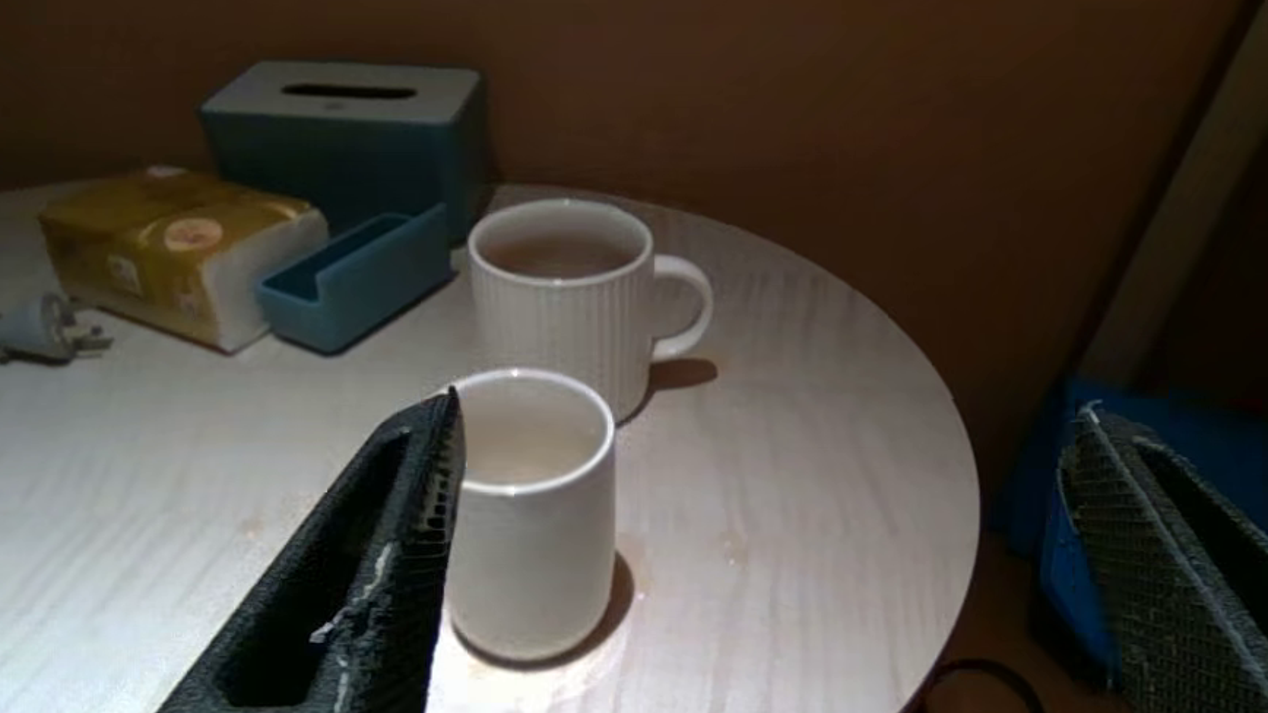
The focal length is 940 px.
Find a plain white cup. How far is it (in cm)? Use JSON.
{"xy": [535, 517], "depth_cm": 32.3}
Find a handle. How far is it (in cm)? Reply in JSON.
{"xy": [678, 269], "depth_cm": 49.8}
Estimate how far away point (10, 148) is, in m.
0.734
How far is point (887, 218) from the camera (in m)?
0.796
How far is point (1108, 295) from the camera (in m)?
0.842
